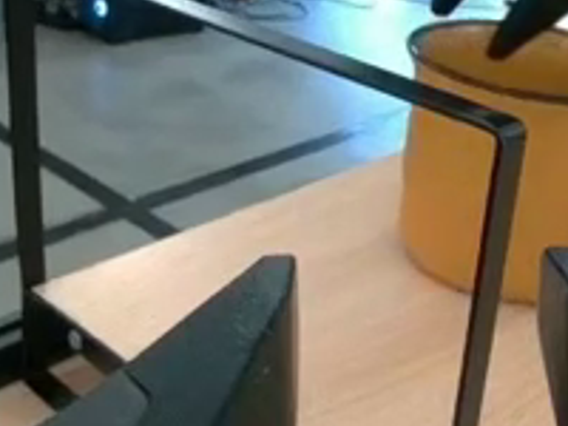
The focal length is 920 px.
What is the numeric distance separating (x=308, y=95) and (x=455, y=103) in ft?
9.938

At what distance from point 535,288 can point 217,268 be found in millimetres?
132

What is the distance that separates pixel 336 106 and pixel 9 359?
2.811m

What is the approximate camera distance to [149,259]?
390 millimetres

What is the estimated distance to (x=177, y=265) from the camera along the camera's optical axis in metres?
0.389

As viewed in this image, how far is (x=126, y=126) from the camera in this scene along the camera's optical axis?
2.837 m

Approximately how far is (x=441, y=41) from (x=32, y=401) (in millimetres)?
225

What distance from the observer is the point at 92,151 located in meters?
2.647

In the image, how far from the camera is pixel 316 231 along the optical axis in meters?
0.424

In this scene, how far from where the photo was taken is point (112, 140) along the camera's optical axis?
2741 mm

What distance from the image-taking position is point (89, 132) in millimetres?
2770

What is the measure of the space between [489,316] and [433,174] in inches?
6.60

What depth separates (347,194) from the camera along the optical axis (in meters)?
0.460

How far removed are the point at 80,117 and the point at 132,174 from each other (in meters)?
0.426

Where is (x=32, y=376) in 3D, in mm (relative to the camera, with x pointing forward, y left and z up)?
(388, 102, -66)

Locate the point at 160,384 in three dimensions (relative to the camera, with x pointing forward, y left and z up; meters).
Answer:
(0.074, 0.010, -0.013)

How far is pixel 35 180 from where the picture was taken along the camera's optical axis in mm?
353

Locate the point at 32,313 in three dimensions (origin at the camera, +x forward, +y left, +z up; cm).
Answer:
(36.9, 9.8, -3.9)
